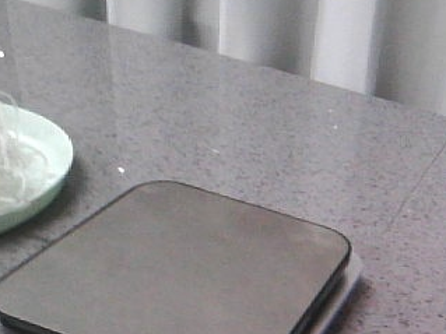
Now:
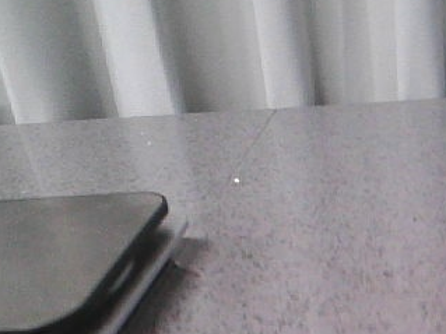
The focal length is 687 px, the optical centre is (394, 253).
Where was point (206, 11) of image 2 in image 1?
[428, 4]
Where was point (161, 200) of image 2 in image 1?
[347, 246]
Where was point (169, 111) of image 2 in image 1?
[360, 88]
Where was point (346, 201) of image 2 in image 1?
out of view
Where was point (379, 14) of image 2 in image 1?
out of view
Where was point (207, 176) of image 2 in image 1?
[382, 195]
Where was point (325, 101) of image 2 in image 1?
out of view
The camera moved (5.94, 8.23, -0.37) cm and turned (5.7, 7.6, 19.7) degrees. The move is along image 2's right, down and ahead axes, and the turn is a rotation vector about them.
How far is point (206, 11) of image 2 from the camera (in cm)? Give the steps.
Match in image 1: (428, 4)
Lens distortion: small
Corrected for the turn = (428, 4) rotated by (-5.7, -7.6, -19.7) degrees = (266, 94)
Shift in y = 94 − 11 = 83 px
Pixels from centre = 94 − 253 = -159 px
Depth = (focal length × move down − pixels from centre × move ahead) / shift = (687 × 8.23 − (-159) × (-0.37)) / 83 = (5654.01 − 58.83) / 83 = 5595.18 / 83 = 67.4 cm
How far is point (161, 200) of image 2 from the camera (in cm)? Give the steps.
Match in image 1: (347, 246)
Lens distortion: small
Corrected for the turn = (347, 246) rotated by (-5.7, -7.6, -19.7) degrees = (268, 346)
Shift in y = 346 − 200 = 146 px
Pixels from centre = 346 − 253 = 93 px
Depth = (focal length × move down − pixels from centre × move ahead) / shift = (687 × 8.23 − 93 × (-0.37)) / 146 = (5654.01 − (-34.41)) / 146 = 5688.42 / 146 = 39.0 cm
